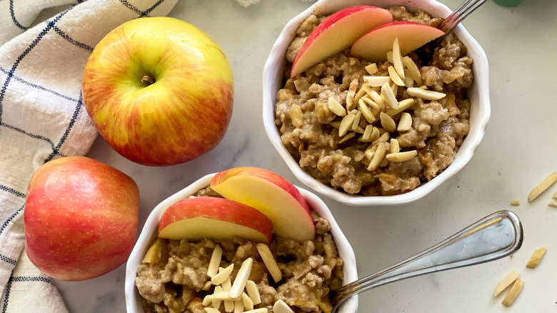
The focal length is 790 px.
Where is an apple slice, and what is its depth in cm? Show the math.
Pixel: (214, 221)
Opposite edges: (161, 218), (271, 224)
Apparent size = √((271 - 161)² + (224 - 218)²) = 110 px
Real size ≈ 5.8 cm
Depth = focal length × real size / apparent size = 790 × 5.8 / 110 = 41.7 cm
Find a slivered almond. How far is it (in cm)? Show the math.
Pixel: (241, 279)
Opposite edges: (233, 297), (250, 257)
Apparent size = √((250 - 233)² + (297 - 257)²) = 43 px
Real size ≈ 2.2 cm
Depth = focal length × real size / apparent size = 790 × 2.2 / 43 = 40.4 cm
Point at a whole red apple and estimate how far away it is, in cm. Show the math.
Pixel: (158, 90)
Opposite edges: (96, 47), (223, 136)
Apparent size = √((223 - 96)² + (136 - 47)²) = 155 px
Real size ≈ 8.7 cm
Depth = focal length × real size / apparent size = 790 × 8.7 / 155 = 44.3 cm
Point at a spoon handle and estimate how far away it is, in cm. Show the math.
Pixel: (450, 253)
Opposite edges: (333, 299), (521, 226)
Apparent size = √((521 - 333)² + (299 - 226)²) = 202 px
Real size ≈ 9.5 cm
Depth = focal length × real size / apparent size = 790 × 9.5 / 202 = 37.2 cm
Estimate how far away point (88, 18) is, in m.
0.482
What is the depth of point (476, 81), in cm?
43.6
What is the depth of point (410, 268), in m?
0.389
